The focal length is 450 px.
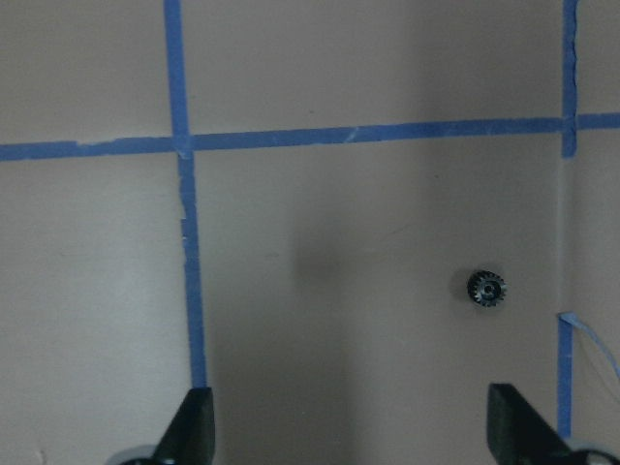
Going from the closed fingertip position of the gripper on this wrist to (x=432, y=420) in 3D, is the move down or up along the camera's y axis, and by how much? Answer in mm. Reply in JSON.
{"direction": "down", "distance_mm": 67}

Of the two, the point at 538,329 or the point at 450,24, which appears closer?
the point at 450,24

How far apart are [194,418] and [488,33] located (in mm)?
271

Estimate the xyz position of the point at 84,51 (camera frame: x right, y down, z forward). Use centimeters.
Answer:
(-13.6, -10.9, 26.7)

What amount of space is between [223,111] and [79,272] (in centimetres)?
13.4

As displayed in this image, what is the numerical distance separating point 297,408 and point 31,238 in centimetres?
19.9

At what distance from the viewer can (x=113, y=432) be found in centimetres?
29.1

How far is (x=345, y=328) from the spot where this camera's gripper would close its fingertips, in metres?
0.131

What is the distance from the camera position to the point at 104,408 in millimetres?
289

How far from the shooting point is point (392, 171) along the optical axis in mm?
282

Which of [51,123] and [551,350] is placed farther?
[551,350]

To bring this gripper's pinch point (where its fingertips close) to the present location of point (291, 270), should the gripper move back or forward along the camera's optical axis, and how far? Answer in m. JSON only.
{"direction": "forward", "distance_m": 0.125}

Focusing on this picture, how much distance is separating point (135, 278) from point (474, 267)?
0.216 m

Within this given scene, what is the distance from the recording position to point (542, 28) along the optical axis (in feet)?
0.911

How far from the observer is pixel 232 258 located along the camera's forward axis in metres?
0.283

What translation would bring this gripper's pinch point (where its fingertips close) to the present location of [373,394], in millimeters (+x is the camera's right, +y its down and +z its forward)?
(28, 48, 136)

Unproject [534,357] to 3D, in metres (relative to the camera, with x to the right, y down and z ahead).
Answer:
(0.148, 0.082, 0.299)

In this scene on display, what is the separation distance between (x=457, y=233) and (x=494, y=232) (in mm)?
24

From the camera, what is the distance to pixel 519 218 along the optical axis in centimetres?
28.9

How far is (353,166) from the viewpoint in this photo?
28.1 cm

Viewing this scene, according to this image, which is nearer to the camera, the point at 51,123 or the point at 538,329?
the point at 51,123

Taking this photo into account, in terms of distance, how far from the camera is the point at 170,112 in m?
0.273

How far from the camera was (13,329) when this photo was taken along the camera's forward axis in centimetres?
28.1

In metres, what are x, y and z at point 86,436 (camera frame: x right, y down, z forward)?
(-0.146, 0.131, 0.290)

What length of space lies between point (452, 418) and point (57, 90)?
32.5 cm
